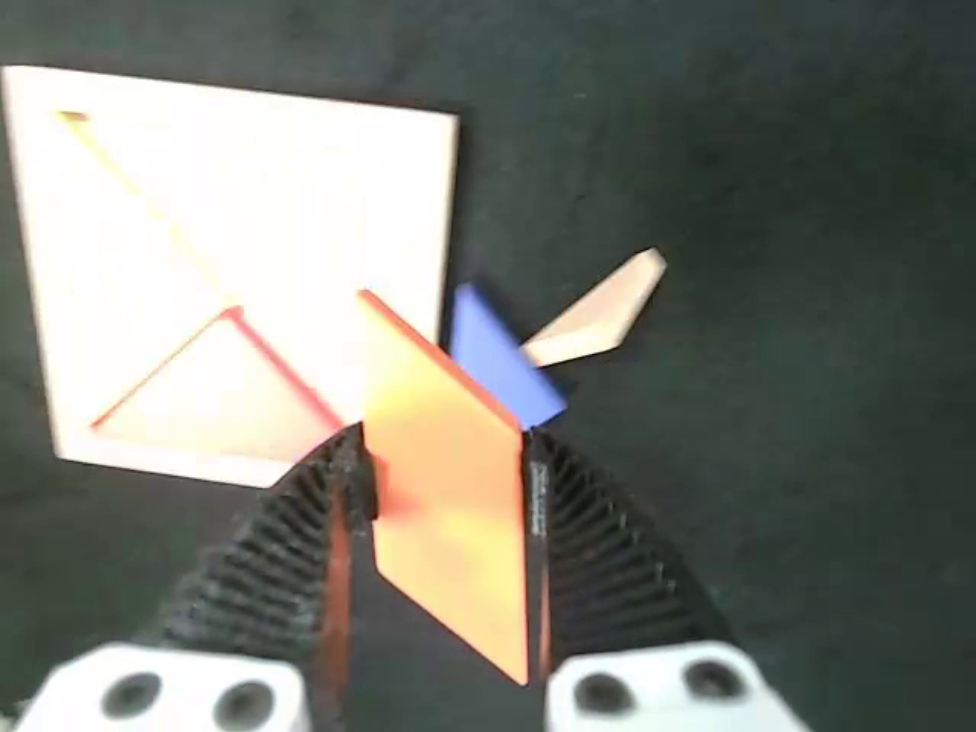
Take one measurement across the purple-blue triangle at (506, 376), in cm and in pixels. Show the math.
Real size: about 4.4 cm
Endpoints: (453, 310), (543, 422)
Size in the image = sqrt((543 - 453)^2 + (422 - 310)^2) = 144 px
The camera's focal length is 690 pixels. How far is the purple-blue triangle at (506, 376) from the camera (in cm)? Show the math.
Depth = focal length * real size / size in the image = 690 * 4.4 / 144 = 21.1 cm
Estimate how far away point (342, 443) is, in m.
0.12
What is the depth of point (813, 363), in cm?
20.7
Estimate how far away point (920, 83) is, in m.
0.18
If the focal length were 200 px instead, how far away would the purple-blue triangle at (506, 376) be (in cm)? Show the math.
Depth = focal length * real size / size in the image = 200 * 4.4 / 144 = 6.1 cm
